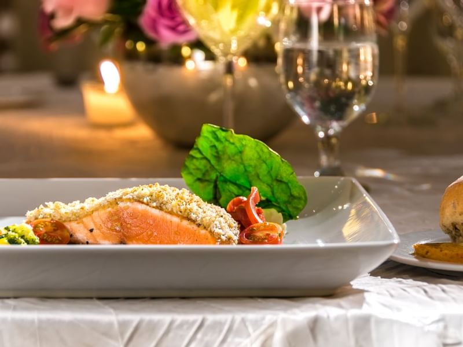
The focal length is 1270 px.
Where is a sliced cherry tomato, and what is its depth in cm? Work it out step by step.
Location: (262, 234)
Opposite edges: (239, 236), (282, 232)
Span in the image = sqrt((282 - 239)^2 + (236 - 232)^2) = 43 px
Actual span: about 2.7 cm
Depth = focal length * actual span / span in the image = 1270 * 2.7 / 43 = 79.7 cm
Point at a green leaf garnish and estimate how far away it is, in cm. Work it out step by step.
Location: (241, 172)
Opposite edges: (190, 151), (306, 197)
Span in the image = sqrt((306 - 190)^2 + (197 - 151)^2) = 125 px
Actual span: about 8.7 cm
Depth = focal length * actual span / span in the image = 1270 * 8.7 / 125 = 88.4 cm
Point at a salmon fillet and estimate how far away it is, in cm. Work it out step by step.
Location: (142, 218)
Opposite edges: (26, 215), (236, 224)
Span in the image = sqrt((236 - 26)^2 + (224 - 215)^2) = 210 px
Actual span: about 12.9 cm
Depth = focal length * actual span / span in the image = 1270 * 12.9 / 210 = 78.0 cm
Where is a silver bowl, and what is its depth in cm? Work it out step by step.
Location: (203, 99)
Opposite edges: (127, 92), (289, 107)
Span in the image = sqrt((289 - 127)^2 + (107 - 92)^2) = 163 px
Actual span: about 16.7 cm
Depth = focal length * actual span / span in the image = 1270 * 16.7 / 163 = 130.1 cm
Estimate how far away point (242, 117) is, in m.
1.303
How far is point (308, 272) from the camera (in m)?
0.713
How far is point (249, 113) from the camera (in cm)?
130.2
